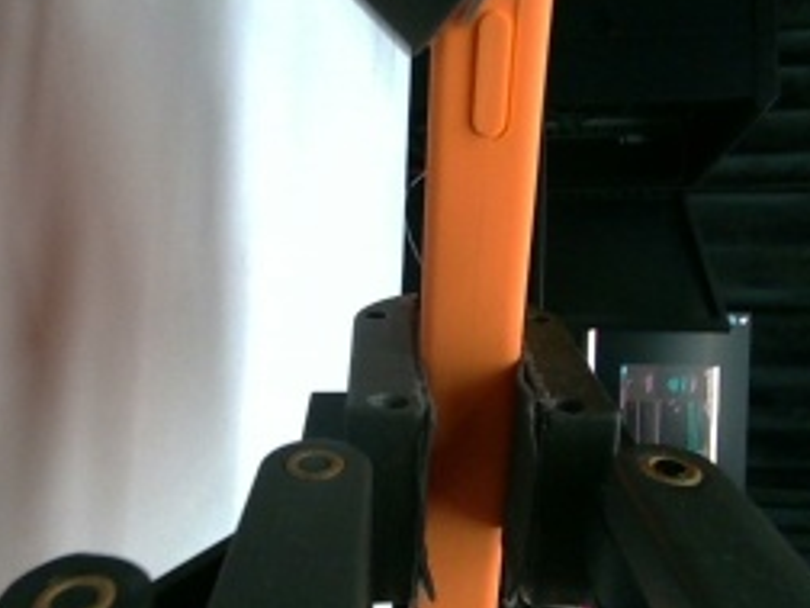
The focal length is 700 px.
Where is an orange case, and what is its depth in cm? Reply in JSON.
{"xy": [490, 56], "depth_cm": 7.5}
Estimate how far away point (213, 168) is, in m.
0.20
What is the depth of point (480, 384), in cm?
8.5
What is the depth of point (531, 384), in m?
0.08
